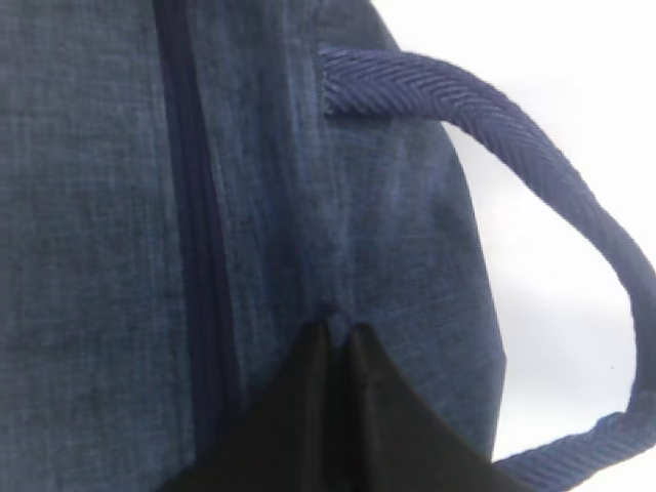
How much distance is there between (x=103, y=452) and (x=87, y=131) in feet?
0.213

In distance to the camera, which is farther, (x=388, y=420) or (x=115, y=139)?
(x=115, y=139)

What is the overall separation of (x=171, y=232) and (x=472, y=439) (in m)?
0.099

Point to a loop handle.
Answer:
(533, 144)

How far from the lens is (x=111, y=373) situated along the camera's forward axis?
101 mm

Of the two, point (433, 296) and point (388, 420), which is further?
point (433, 296)

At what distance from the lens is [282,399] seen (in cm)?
8.4

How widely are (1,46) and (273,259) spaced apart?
0.072 m

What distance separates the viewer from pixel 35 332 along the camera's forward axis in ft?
0.315

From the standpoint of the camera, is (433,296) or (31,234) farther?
(433,296)

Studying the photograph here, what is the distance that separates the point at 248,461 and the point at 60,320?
0.053m

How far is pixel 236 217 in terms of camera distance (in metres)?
0.118

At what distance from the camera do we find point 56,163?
104 millimetres

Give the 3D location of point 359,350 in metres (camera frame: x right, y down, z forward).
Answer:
(0.006, 0.024, 0.100)

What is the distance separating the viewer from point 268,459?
6.8cm

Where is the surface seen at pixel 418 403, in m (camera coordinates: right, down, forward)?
(0.015, 0.029, 0.083)

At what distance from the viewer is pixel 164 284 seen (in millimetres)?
108

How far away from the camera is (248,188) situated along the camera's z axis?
120 mm
